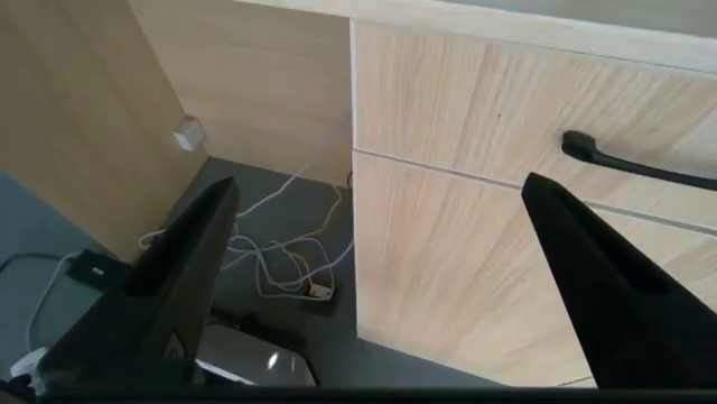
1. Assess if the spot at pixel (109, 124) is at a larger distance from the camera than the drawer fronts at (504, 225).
yes
